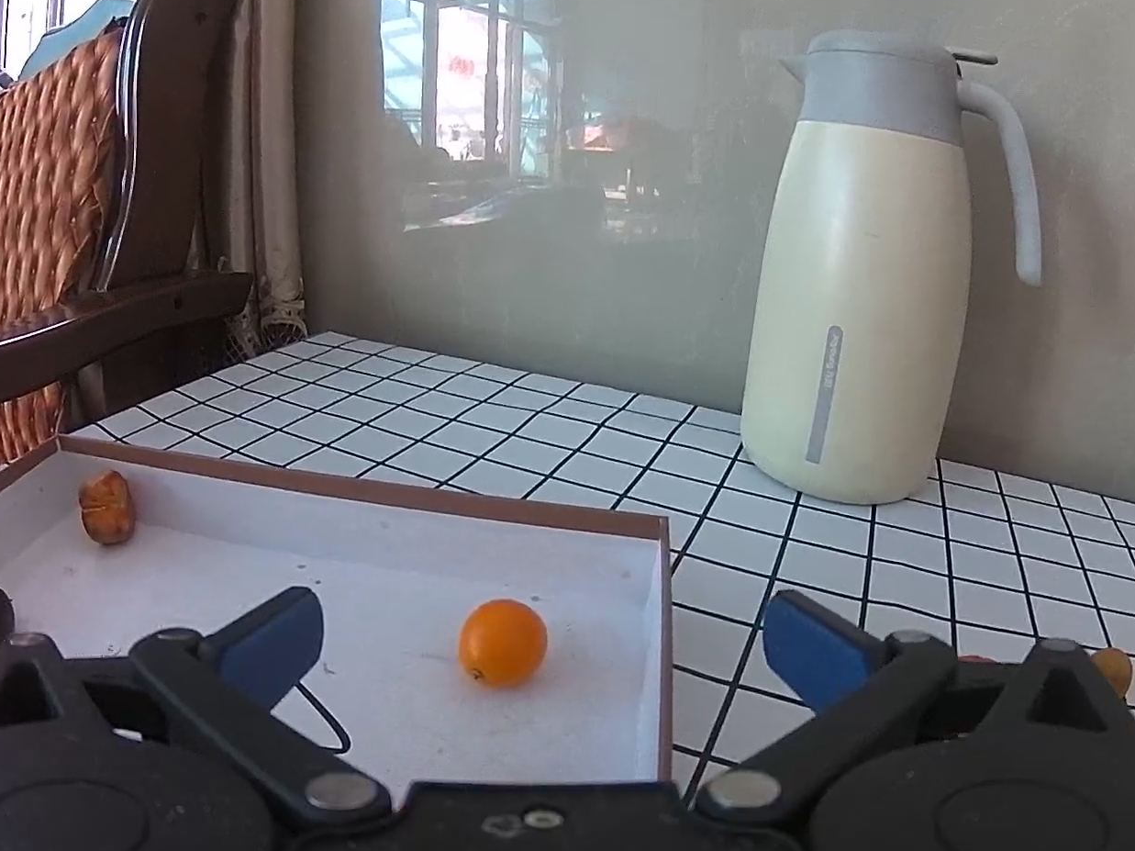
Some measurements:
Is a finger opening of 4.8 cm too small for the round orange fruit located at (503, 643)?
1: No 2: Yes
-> 1
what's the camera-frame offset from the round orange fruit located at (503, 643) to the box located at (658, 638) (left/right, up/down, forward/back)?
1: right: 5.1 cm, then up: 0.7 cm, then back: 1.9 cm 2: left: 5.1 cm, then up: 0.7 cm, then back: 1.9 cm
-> 1
